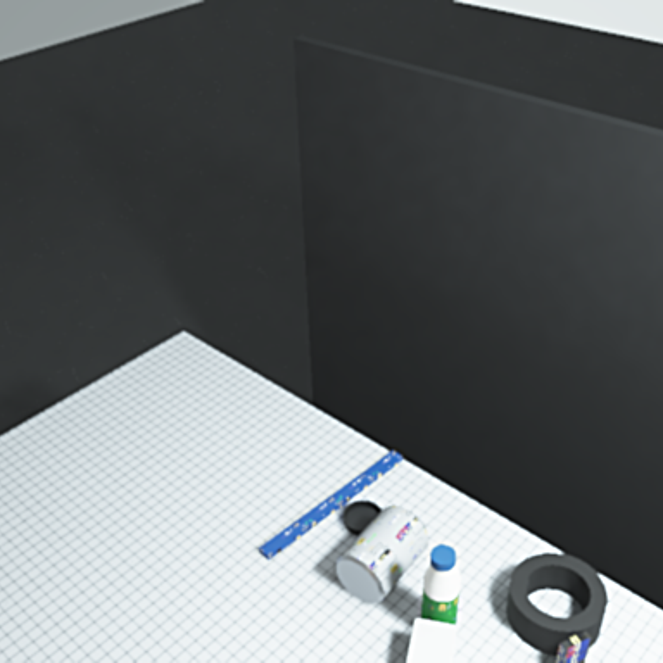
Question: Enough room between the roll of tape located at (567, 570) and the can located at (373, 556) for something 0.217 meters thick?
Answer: Nope

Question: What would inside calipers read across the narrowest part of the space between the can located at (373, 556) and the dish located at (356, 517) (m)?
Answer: 0.012

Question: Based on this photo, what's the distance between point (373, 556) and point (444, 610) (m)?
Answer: 0.108

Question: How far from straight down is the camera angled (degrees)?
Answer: 54

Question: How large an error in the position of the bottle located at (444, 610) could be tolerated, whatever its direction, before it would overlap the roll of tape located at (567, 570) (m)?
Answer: 0.065

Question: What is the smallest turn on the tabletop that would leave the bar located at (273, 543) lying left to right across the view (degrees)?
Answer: 44

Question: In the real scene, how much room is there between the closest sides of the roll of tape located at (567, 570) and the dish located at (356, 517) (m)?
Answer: 0.193

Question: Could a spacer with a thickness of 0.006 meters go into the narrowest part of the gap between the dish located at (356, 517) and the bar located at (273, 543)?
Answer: Yep

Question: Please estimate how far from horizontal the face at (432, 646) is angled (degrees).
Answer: 0

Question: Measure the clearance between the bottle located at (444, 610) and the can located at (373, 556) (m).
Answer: 0.045

